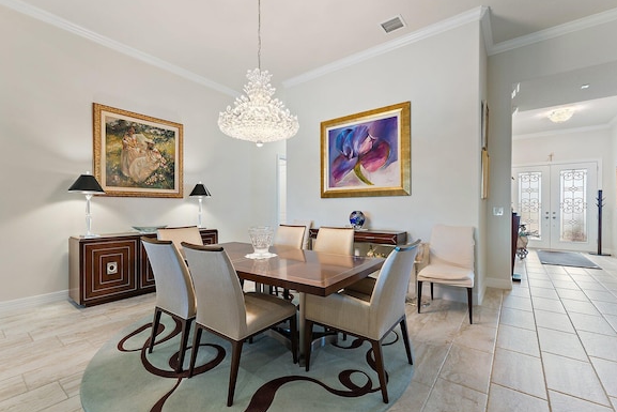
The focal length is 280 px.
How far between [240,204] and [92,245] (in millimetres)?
2657

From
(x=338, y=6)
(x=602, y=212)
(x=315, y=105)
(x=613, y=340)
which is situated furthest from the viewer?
(x=602, y=212)

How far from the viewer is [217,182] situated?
16.7 ft

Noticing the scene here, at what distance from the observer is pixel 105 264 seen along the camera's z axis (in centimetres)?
323

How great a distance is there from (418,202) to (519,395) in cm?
225

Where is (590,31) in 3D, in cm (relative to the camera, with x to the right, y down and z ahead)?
(329, -203, 328)

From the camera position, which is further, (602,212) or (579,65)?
(602,212)

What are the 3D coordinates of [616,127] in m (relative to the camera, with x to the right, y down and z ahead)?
(6.84, -1.73, 6.23)

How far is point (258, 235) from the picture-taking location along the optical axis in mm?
2423

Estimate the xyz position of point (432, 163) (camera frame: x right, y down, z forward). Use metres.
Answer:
(1.54, -0.53, 3.48)

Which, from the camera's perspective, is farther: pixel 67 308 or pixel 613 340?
pixel 67 308

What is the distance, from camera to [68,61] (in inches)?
133

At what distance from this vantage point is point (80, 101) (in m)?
3.46

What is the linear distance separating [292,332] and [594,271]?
5710 mm

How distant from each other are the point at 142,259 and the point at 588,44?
237 inches

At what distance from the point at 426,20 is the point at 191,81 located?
3595 millimetres

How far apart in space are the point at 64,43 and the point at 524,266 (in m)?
7.81

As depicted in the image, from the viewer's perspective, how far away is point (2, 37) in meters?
2.96

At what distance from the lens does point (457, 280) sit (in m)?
2.76

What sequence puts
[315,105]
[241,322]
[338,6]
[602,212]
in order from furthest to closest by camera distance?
[602,212] > [315,105] > [338,6] > [241,322]

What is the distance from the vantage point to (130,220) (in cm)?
393

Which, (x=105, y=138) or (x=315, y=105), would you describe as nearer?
(x=105, y=138)

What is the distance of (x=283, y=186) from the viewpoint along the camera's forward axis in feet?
19.9
